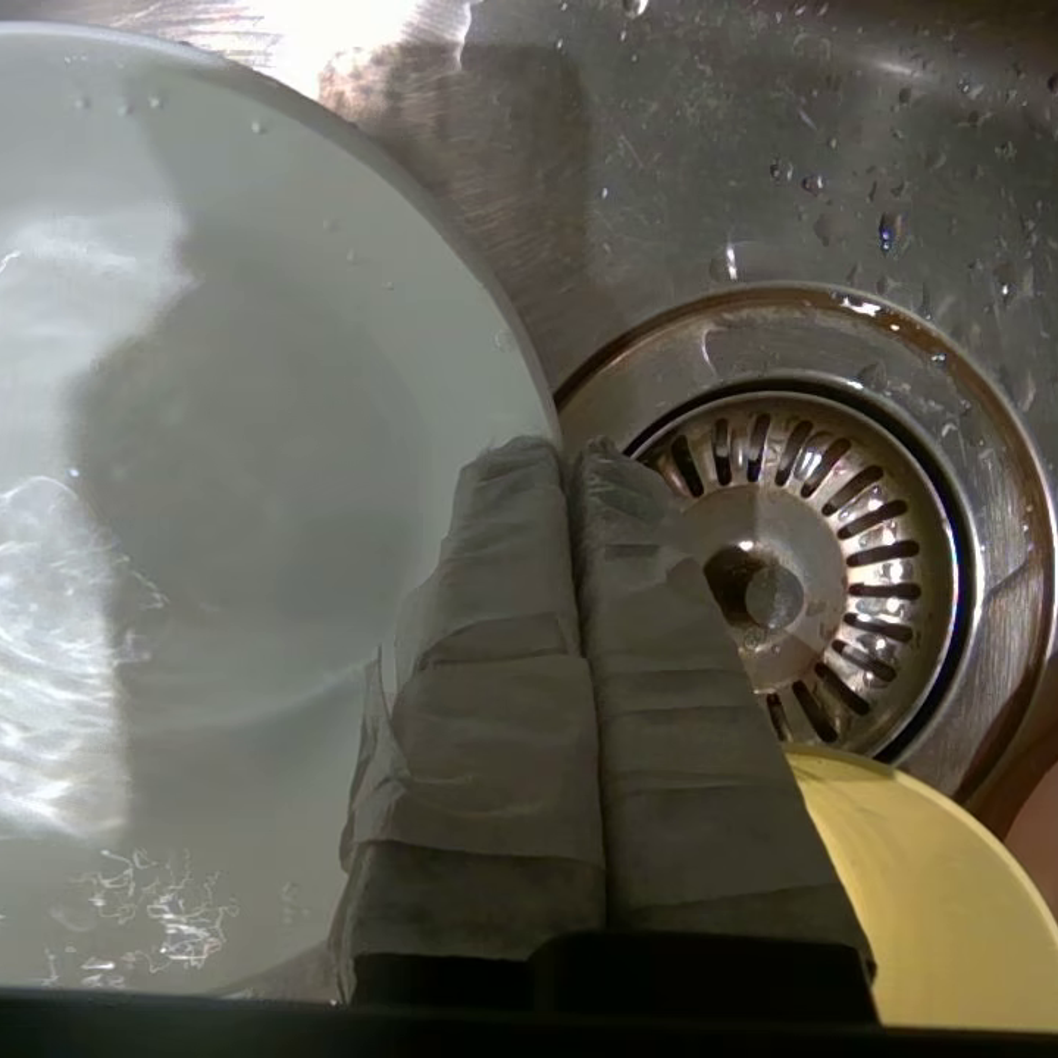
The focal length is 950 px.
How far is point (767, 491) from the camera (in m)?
0.191
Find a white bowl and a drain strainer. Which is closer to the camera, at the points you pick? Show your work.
White bowl: pixel (30, 362), depth ≈ 16.1 cm
Drain strainer: pixel (813, 519), depth ≈ 19.3 cm
Comparison: 16.1 < 19.3
Answer: white bowl
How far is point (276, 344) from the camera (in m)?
0.162
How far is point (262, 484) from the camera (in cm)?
17.0
